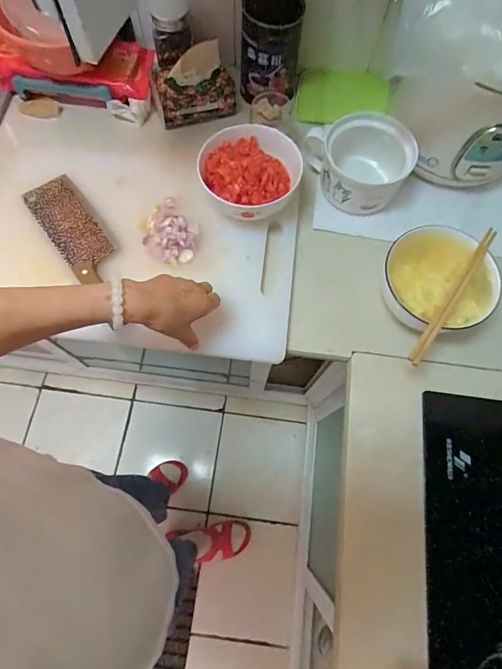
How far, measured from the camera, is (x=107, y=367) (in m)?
1.18

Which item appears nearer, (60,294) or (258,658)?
(60,294)

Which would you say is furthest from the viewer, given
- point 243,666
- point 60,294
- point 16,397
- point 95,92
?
point 16,397

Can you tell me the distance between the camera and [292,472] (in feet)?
3.86

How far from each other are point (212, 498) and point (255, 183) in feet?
3.15

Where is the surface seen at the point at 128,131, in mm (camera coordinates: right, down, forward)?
(-216, -356, 675)

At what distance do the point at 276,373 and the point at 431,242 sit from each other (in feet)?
2.12

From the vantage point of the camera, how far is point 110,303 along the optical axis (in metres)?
0.38

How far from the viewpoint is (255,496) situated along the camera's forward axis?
1.17 metres

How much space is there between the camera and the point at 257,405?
1.22 meters

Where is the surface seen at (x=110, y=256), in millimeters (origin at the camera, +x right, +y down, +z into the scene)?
(-201, -111, 549)

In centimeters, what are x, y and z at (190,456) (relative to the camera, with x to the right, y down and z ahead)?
(-19.3, 39.0, 122.8)

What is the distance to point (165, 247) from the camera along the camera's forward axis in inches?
22.07

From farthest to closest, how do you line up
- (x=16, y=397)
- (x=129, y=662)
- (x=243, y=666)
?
(x=16, y=397) > (x=243, y=666) > (x=129, y=662)

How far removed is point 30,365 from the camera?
1192 millimetres

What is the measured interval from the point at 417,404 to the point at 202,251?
1.217 ft

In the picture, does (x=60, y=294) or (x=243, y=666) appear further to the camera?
(x=243, y=666)

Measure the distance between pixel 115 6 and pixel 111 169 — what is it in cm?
31.0

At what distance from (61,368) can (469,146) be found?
1166mm

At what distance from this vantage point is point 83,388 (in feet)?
4.04

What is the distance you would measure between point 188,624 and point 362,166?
1189 millimetres

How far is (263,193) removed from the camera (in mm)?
570

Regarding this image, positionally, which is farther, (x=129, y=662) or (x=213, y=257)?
(x=213, y=257)
